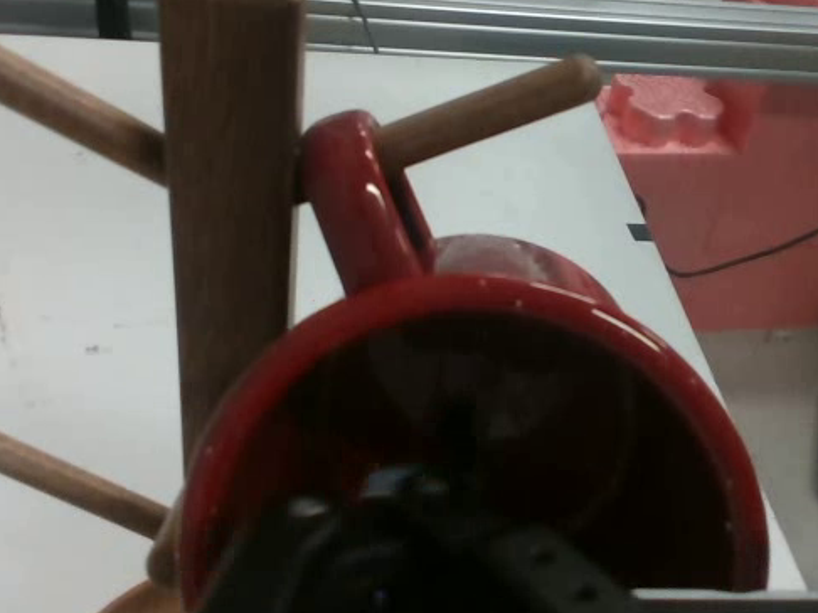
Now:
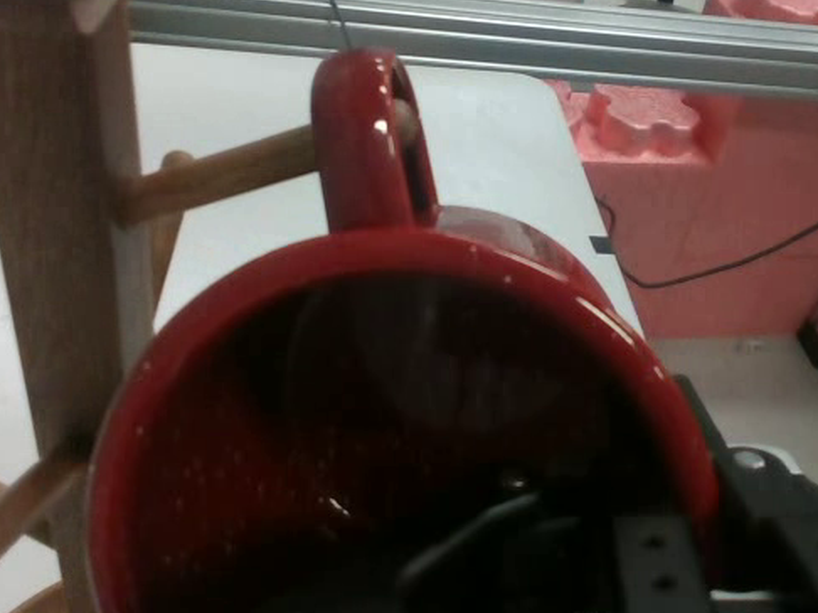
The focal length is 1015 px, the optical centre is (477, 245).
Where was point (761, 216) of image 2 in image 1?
[788, 204]
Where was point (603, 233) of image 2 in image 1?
[641, 220]
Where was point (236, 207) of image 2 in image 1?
hidden
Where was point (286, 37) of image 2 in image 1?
[308, 36]
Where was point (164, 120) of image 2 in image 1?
hidden
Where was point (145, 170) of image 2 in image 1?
hidden
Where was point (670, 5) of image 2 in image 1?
out of view
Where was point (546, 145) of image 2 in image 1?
[576, 134]
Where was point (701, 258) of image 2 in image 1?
[727, 249]
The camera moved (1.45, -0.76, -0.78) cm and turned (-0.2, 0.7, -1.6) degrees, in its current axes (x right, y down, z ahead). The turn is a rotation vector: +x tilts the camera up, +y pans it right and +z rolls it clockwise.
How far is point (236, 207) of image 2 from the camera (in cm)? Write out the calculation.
Same point in image 1: hidden, so can't triangulate
Depth ≈ 62.8 cm
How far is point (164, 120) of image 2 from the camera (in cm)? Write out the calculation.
Same point in image 1: hidden, so can't triangulate
Depth ≈ 68.4 cm
